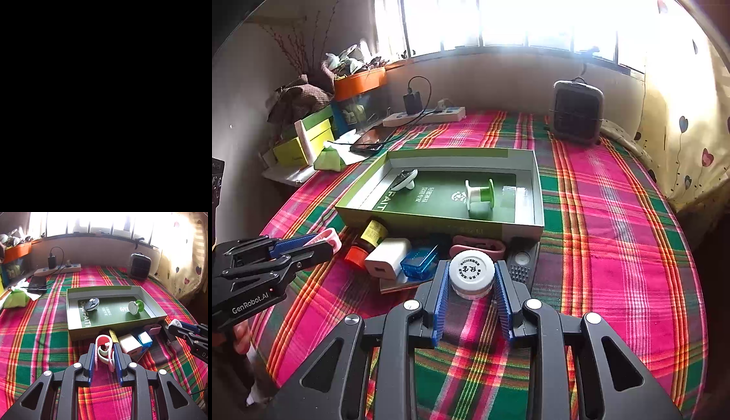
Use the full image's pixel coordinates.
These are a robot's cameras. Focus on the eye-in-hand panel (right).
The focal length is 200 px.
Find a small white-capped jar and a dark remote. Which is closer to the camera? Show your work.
Small white-capped jar: at (471, 273), depth ≈ 10.9 cm
Dark remote: at (521, 262), depth ≈ 15.5 cm
Comparison: 10.9 < 15.5
Closer: small white-capped jar
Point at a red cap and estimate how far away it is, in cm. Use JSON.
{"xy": [356, 257], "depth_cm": 16.3}
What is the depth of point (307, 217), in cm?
25.8
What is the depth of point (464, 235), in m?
0.188
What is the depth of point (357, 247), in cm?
17.0
